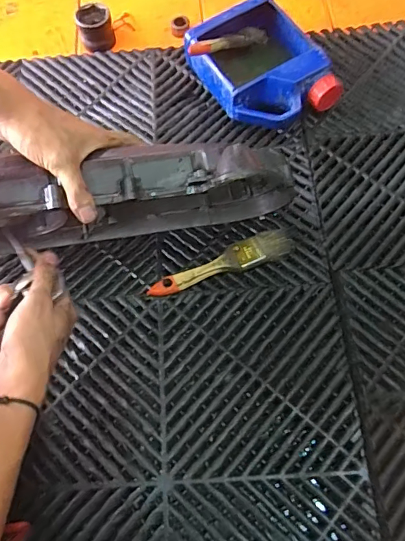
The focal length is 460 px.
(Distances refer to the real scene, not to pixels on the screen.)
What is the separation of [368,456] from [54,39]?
0.726 m

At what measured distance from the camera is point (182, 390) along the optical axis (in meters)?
0.504

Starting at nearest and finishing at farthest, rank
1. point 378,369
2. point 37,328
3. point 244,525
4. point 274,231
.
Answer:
point 37,328 < point 244,525 < point 378,369 < point 274,231

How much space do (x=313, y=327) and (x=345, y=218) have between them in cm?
15.3

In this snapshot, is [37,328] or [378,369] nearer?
[37,328]

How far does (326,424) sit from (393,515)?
0.099 metres

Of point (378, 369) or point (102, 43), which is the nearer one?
point (378, 369)

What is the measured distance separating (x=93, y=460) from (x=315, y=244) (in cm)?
35.1

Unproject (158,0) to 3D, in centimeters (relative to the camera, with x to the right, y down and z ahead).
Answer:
(-7.1, -43.6, 75.5)

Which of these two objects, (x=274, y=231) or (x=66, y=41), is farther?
(x=66, y=41)

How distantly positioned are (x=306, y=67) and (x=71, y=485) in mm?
561

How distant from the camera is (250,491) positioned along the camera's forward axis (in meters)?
0.463

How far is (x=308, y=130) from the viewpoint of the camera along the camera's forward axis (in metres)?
0.636

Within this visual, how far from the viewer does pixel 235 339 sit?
526mm

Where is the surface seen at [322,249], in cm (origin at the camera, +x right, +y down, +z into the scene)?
(14.5, -2.6, 56.8)

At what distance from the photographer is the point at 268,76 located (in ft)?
1.964

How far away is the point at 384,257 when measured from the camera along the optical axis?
0.560 meters

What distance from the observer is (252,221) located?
577 mm

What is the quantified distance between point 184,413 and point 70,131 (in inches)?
12.11

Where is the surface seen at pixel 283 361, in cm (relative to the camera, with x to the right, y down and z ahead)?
(8.9, 10.0, 51.3)

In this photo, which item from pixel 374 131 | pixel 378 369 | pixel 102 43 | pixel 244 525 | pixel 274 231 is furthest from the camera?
pixel 102 43

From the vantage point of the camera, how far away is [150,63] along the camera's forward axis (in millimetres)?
695

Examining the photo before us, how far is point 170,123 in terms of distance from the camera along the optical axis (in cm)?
65.8
